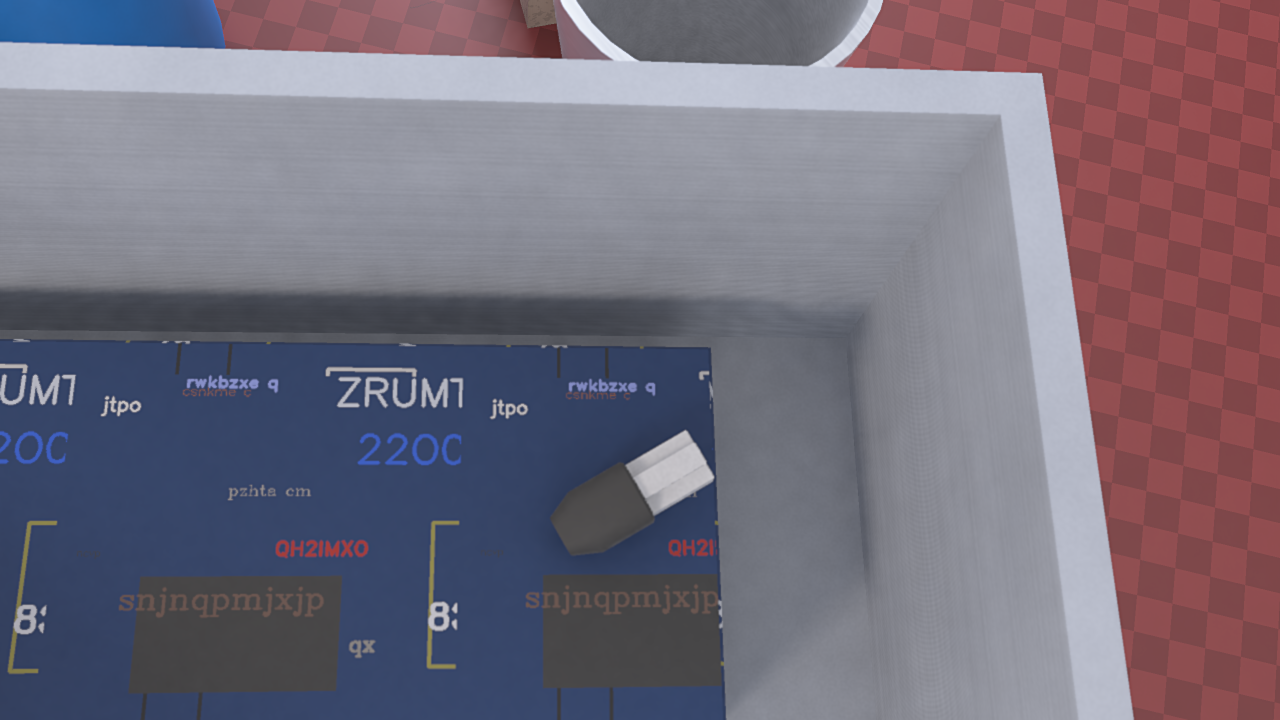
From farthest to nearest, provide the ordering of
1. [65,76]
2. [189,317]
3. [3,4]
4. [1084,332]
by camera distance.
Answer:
[1084,332] > [189,317] > [3,4] > [65,76]

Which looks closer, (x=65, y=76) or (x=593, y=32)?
(x=65, y=76)

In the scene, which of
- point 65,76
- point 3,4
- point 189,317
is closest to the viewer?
point 65,76

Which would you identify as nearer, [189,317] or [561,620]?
[561,620]

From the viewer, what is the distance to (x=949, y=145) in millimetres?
249

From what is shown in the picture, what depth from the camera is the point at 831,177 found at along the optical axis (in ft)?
0.854

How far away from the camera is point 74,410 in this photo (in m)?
0.283

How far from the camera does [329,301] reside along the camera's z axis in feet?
1.034

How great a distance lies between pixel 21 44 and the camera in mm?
225

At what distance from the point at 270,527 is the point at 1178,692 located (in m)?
0.223

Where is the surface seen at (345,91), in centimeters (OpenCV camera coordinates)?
(-5.1, -4.6, 22.8)

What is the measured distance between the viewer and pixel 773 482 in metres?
0.333

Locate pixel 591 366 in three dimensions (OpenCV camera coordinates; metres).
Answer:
(-0.011, 0.001, 0.297)

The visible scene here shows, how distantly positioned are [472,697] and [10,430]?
0.372ft

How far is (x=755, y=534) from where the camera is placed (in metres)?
0.328

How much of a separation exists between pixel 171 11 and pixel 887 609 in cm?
22.0

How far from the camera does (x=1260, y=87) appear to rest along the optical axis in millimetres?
390

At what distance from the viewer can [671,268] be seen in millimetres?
301

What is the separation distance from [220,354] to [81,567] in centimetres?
5.3

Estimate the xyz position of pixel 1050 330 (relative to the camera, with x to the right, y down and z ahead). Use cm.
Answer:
(7.0, -0.5, 22.5)

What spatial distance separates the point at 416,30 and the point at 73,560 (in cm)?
17.4

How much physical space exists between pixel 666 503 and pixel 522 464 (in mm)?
34
